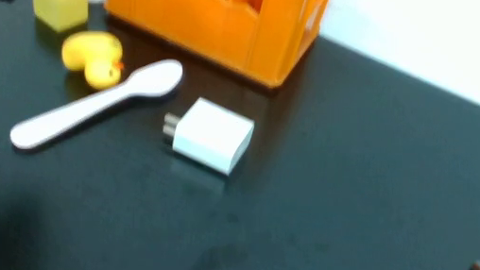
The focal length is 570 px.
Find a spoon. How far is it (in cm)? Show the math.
Position in the image: (154, 80)
Opposite edges: (10, 139), (181, 70)
Size in the image = sqrt((181 - 10)^2 + (139 - 70)^2) = 184 px
Actual size: about 16.8 cm
Depth = focal length * actual size / size in the image = 570 * 16.8 / 184 = 52.0 cm
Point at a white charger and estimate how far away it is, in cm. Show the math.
Position in the image: (211, 135)
Opposite edges: (193, 159), (218, 105)
Size in the image = sqrt((218 - 193)^2 + (159 - 105)^2) = 60 px
Actual size: about 5.2 cm
Depth = focal length * actual size / size in the image = 570 * 5.2 / 60 = 49.4 cm
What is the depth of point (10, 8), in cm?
57.1
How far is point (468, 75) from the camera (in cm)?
65.9
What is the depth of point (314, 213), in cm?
47.9
